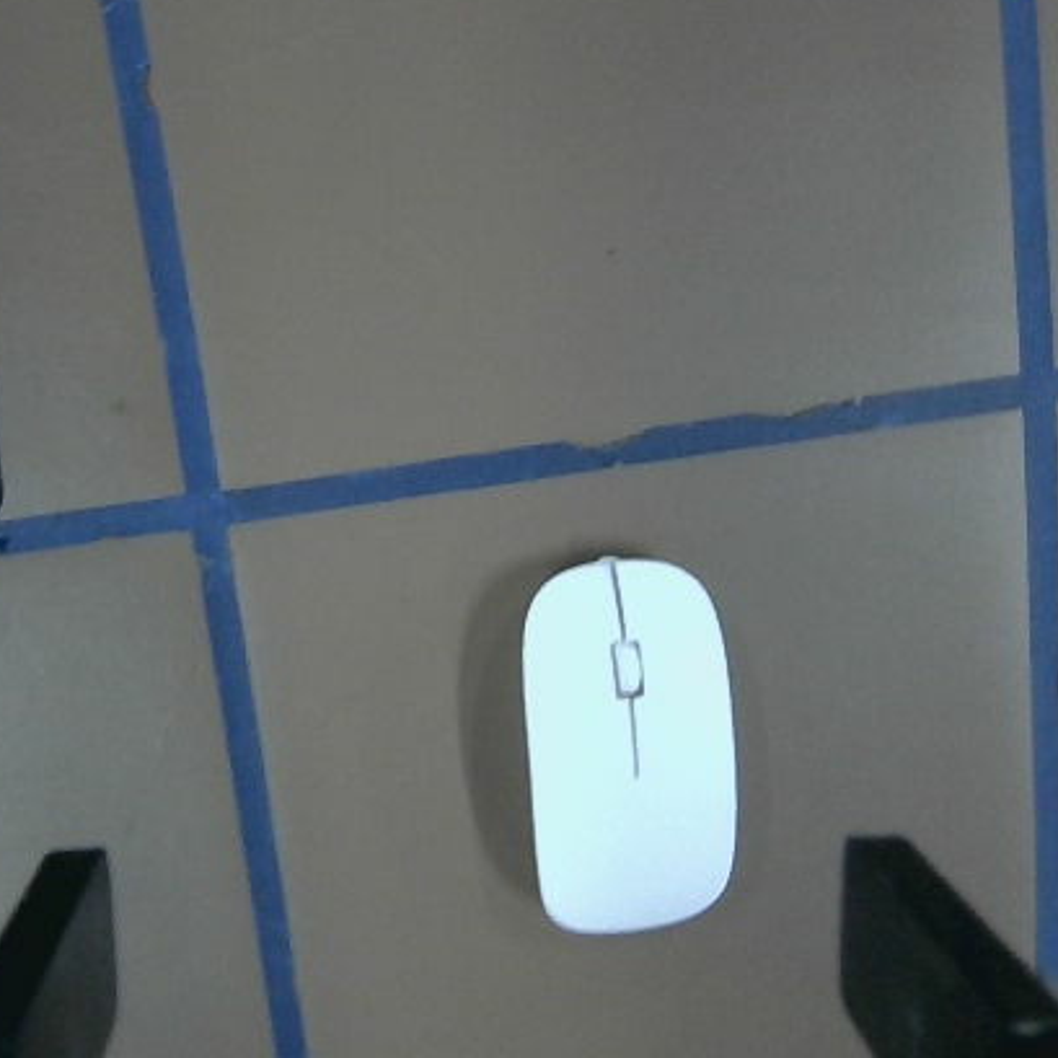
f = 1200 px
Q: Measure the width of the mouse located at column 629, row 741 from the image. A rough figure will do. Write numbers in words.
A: Six centimetres.
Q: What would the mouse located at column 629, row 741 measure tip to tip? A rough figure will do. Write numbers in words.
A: Eleven centimetres.
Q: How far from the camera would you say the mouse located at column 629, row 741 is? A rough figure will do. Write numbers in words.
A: Thirty-three centimetres.
